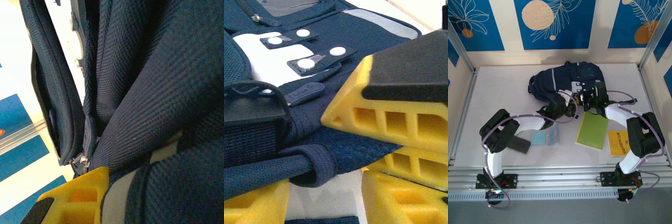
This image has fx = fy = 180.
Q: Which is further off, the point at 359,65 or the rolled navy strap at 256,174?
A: That's the point at 359,65.
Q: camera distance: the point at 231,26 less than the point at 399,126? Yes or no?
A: no
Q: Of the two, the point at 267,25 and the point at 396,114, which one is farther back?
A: That's the point at 267,25.
